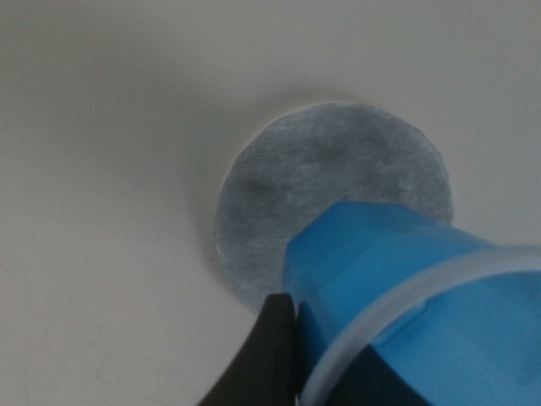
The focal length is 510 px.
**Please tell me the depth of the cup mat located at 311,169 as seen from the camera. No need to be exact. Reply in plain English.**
Depth: 18 centimetres.

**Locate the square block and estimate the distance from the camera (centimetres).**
I can't tell, because I don't see any square block.

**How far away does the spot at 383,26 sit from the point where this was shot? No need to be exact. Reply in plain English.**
19 centimetres.

